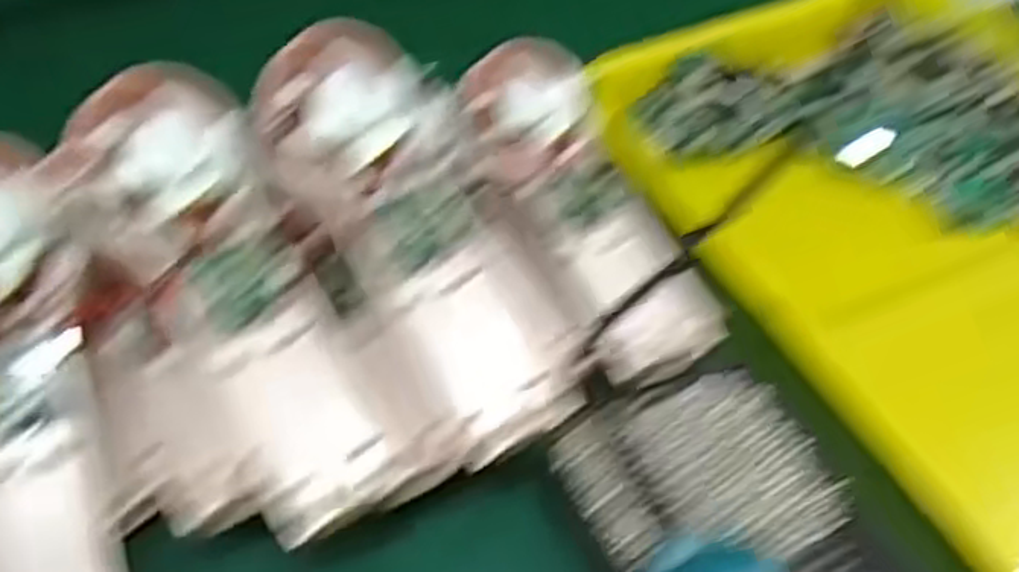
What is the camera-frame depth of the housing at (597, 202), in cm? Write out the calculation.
Edges: (501, 45), (682, 372)
Physical size across the view ~ 16.4 cm
Size in pixels = sqrt((682 - 501)**2 + (372 - 45)**2) = 374 px
Focal length ~ 1000 px
Depth = focal length * physical size / size in pixels = 1000 * 16.4 / 374 = 43.9 cm
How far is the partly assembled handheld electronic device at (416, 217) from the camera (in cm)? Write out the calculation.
Edges: (311, 25), (528, 443)
Physical size across the view ~ 18.2 cm
Size in pixels = sqrt((528 - 311)**2 + (443 - 25)**2) = 471 px
Depth = focal length * physical size / size in pixels = 1000 * 18.2 / 471 = 38.6 cm
